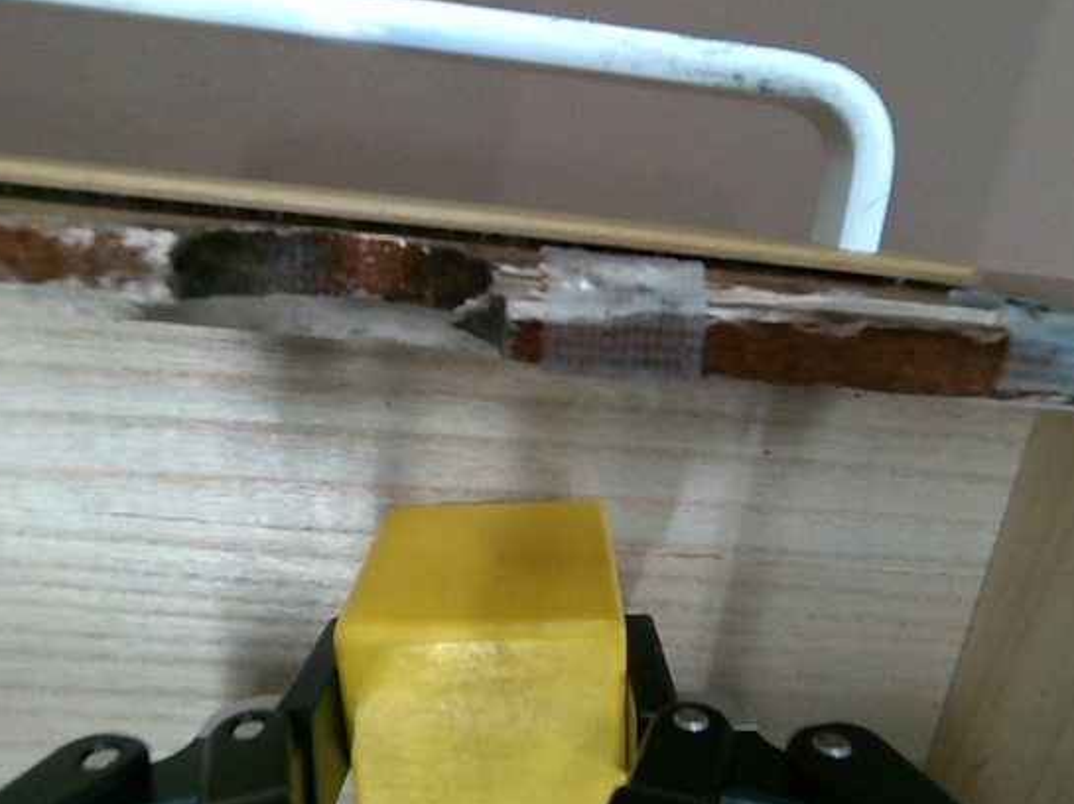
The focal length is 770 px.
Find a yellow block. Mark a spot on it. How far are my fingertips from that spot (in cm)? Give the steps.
Where the fingertips would meet: pixel (490, 651), depth ≈ 16.4 cm
Yellow block: pixel (481, 647), depth ≈ 12.1 cm
Ahead = object depth − fingertip depth = 12.1 − 16.4 = -4.3 cm
Right of the fingertips ≈ 0.1 cm
Down from the fingertips ≈ -1.6 cm
Distance = √(ahead² + right² + down²) = √((-4.3)² + 0.1² + (-1.6)²) = 4.6 cm
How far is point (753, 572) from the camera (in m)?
0.184
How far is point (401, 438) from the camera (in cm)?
16.6
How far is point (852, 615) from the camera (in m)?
0.190
